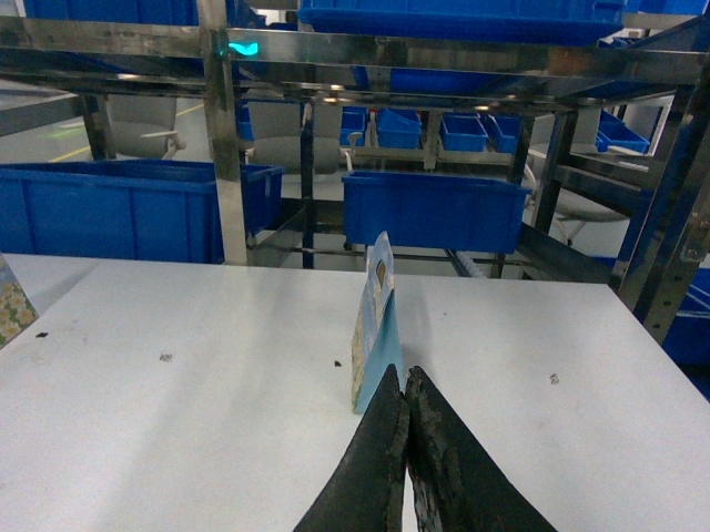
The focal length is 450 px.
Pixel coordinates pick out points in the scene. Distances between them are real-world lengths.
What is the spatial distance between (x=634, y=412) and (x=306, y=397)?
0.359 meters

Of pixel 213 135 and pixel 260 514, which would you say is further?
pixel 213 135

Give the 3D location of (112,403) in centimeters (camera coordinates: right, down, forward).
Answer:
(-26.2, 13.2, 46.5)

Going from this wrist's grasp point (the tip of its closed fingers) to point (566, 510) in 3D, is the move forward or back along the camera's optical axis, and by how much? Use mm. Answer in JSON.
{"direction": "forward", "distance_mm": 287}

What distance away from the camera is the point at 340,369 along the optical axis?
527mm

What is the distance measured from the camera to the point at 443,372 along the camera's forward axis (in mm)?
532

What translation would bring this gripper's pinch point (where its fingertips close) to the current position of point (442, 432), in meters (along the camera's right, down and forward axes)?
(0.005, 0.004, -0.024)

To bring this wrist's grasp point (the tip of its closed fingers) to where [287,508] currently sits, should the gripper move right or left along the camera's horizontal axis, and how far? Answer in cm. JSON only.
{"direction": "left", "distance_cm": 7.3}

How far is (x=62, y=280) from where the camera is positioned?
2.199 ft

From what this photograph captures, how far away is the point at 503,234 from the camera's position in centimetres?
111.6

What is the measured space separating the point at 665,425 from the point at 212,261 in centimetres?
72.6

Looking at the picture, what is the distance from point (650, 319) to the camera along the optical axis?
799 mm

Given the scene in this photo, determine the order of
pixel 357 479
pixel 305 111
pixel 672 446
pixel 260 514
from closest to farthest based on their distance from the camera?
1. pixel 357 479
2. pixel 260 514
3. pixel 672 446
4. pixel 305 111

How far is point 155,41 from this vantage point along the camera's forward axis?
58.5 centimetres

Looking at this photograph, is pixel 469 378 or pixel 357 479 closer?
pixel 357 479

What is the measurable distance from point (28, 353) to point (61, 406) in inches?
4.59

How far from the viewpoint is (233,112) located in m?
0.625

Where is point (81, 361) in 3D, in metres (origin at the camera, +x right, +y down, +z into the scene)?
(-0.329, 0.098, 0.518)

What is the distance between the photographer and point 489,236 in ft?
3.677

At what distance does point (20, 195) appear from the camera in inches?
30.79

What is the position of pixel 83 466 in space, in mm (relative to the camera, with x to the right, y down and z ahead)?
(-253, 170, 402)

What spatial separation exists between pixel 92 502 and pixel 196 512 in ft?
0.291

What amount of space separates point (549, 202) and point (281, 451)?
1136 mm

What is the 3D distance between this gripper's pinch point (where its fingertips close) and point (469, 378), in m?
0.451

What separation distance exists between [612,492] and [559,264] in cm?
70.1

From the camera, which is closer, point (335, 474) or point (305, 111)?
point (335, 474)

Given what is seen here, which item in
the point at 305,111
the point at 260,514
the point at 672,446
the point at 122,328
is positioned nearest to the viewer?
the point at 260,514
